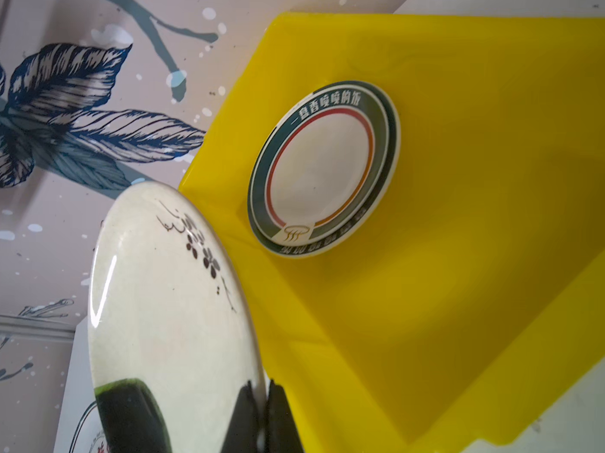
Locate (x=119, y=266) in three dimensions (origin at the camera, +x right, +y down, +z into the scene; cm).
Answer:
(-10.6, 2.1, 15.4)

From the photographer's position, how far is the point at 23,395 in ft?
2.098

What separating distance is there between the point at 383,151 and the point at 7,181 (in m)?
0.565

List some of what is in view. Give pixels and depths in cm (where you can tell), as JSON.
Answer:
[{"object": "cream plate", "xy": [163, 320], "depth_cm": 14.2}, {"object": "yellow plastic bin", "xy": [476, 204]}]

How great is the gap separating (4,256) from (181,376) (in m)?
0.677

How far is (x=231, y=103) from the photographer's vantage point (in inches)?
14.22

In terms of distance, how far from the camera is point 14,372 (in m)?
0.643

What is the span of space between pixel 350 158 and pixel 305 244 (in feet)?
0.303

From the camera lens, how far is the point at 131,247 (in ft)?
0.486

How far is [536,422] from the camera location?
190 millimetres

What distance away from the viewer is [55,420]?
2.193ft

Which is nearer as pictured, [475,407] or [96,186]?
[475,407]

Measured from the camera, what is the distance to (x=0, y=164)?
15.25 inches

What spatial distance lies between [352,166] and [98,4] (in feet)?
1.058

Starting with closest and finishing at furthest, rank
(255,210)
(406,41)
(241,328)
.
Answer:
1. (241,328)
2. (406,41)
3. (255,210)

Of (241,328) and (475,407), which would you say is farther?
(475,407)

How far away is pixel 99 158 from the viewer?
42.8 centimetres

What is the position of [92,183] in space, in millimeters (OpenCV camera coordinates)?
(-362, -70, 457)
